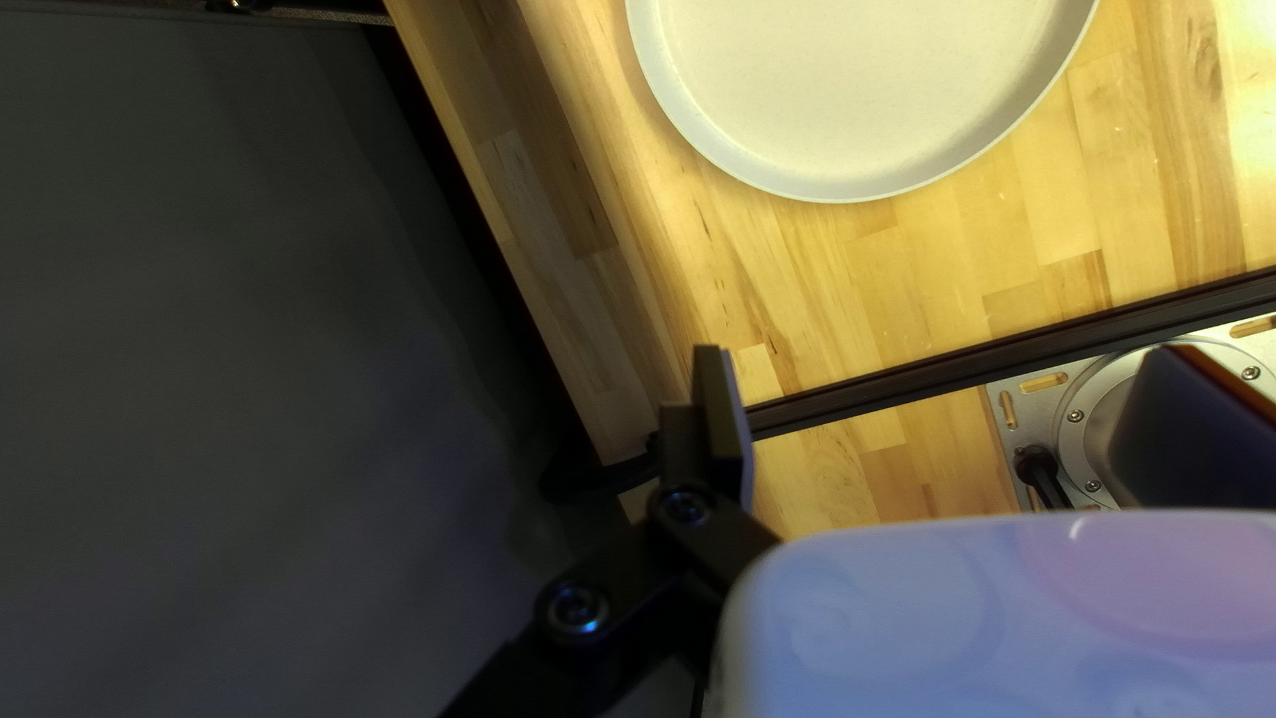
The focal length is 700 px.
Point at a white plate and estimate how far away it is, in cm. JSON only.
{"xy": [839, 98], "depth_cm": 41.7}
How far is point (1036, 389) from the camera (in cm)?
46.1
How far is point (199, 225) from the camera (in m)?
0.408
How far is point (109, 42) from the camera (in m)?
0.388
